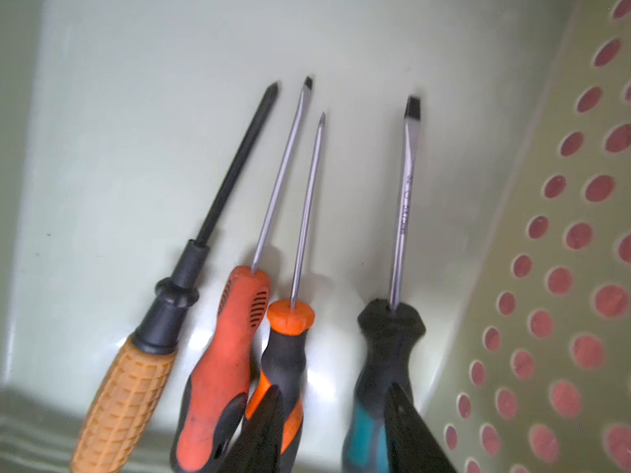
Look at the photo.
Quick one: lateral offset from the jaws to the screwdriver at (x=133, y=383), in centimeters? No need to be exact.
I'd say 8 centimeters to the left.
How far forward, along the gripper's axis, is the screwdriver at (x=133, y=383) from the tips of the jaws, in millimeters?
It's 12 millimeters.
